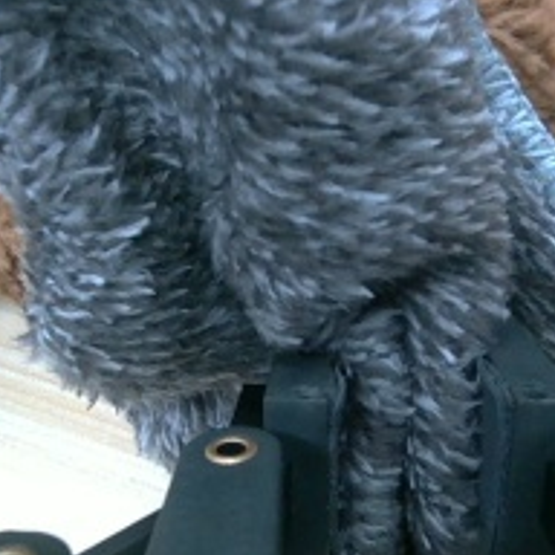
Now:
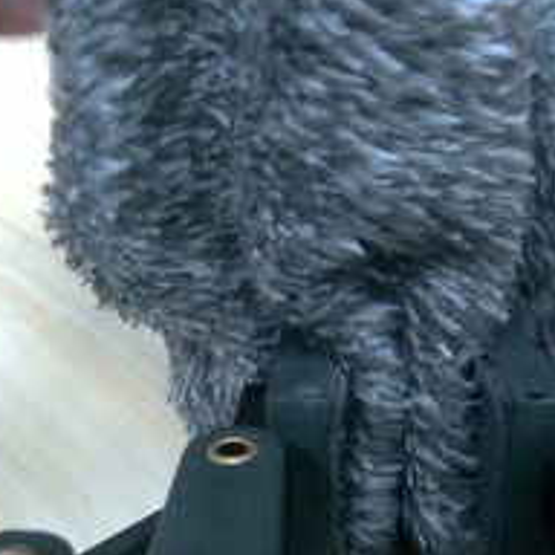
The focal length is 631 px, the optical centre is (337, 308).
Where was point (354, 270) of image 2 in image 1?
moved
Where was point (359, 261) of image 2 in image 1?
moved
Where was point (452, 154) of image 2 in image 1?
moved
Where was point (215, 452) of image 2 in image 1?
on the gripper
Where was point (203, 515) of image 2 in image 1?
on the gripper
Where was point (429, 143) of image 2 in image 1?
moved
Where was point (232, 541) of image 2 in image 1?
on the gripper
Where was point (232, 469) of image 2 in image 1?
on the gripper
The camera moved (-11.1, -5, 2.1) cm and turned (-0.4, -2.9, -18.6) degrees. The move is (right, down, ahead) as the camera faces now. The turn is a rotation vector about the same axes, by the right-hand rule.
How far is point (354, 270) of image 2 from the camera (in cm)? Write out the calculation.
Same point in image 1: it moved, so can't triangulate
Depth: about 8.4 cm
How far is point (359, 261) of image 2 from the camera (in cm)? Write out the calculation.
Same point in image 1: it moved, so can't triangulate
Depth: about 8.2 cm
